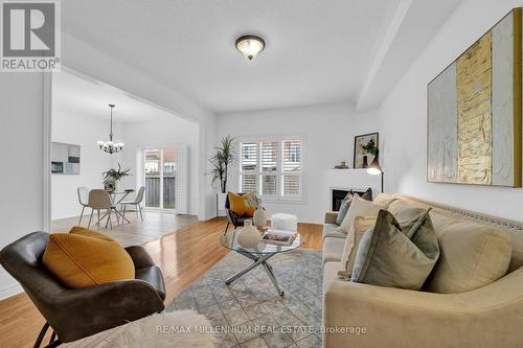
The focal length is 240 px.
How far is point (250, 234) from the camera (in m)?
2.154
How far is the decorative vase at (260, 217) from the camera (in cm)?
278.3
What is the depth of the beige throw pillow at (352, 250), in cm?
150.5
